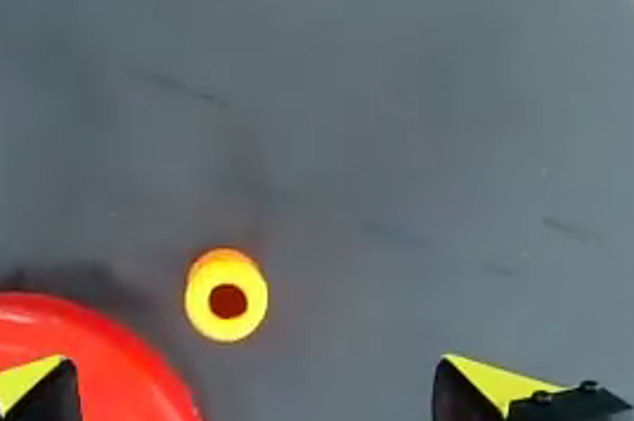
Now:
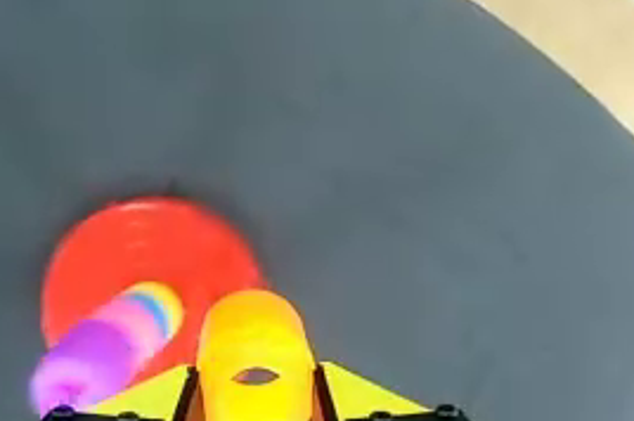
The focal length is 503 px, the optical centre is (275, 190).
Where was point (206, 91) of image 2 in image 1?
[30, 91]
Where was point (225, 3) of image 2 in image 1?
out of view
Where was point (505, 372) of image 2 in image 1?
hidden
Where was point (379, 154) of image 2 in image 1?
[334, 129]
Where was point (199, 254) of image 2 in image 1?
hidden
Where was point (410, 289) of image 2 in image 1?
[429, 339]
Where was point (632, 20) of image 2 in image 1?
out of view
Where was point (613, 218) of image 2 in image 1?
out of view
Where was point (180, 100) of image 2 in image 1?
out of view
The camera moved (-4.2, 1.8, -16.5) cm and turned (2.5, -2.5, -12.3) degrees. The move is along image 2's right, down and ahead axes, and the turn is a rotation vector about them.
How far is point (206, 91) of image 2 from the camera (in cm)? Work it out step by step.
Same point in image 1: (30, 91)
Lens distortion: too large to triangulate
Depth ≈ 39.0 cm
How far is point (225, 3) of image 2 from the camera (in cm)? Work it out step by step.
Same point in image 1: out of view, so can't triangulate
Depth ≈ 39.8 cm
